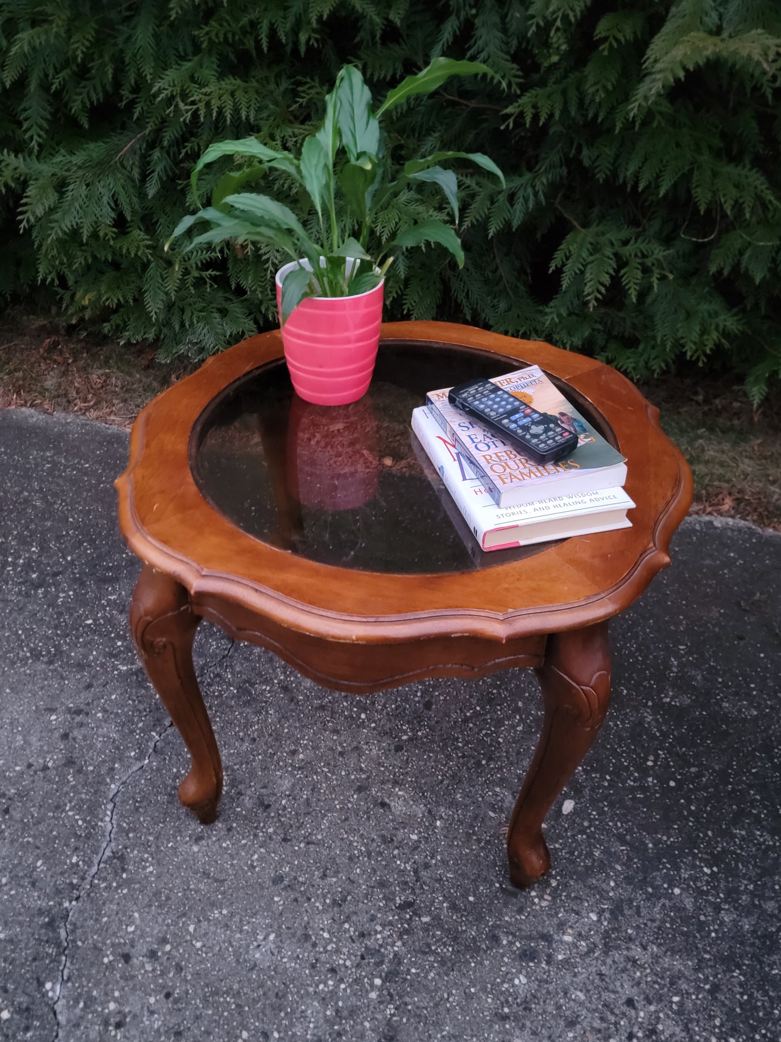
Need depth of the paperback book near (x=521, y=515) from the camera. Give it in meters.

1.030

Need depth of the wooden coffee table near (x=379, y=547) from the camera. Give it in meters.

1.056

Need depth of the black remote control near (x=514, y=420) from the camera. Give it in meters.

1.108

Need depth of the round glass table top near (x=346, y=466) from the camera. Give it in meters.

1.175

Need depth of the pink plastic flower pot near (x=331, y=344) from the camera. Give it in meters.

1.184

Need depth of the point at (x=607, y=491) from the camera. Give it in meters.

1.056

